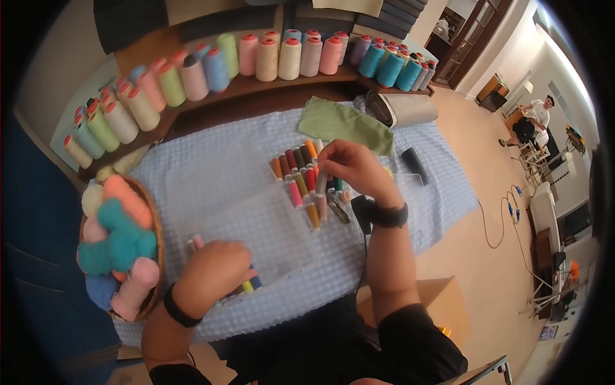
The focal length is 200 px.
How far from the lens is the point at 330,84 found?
0.539 metres

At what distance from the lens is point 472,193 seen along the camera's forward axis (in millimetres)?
531

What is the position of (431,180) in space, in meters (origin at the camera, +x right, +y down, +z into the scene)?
(0.381, -0.039, 0.500)

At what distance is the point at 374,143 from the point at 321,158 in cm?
21.1

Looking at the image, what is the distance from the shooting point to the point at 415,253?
416mm

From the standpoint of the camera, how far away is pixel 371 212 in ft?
1.086

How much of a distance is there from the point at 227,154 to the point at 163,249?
259 millimetres

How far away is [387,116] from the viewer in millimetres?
509

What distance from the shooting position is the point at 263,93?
0.505 meters

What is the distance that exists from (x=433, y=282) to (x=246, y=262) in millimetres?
887

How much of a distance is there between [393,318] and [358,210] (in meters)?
0.214

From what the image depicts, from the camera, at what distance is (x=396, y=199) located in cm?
29.6

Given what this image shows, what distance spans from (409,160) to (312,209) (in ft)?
1.059

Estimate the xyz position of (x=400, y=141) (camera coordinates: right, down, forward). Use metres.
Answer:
(0.296, -0.159, 0.536)

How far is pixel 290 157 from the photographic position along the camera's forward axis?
445mm

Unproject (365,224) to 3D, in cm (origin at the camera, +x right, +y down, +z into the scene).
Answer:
(11.3, 5.5, 34.2)

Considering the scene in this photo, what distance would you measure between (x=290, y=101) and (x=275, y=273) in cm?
44.9

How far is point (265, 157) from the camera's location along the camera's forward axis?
44.2 centimetres
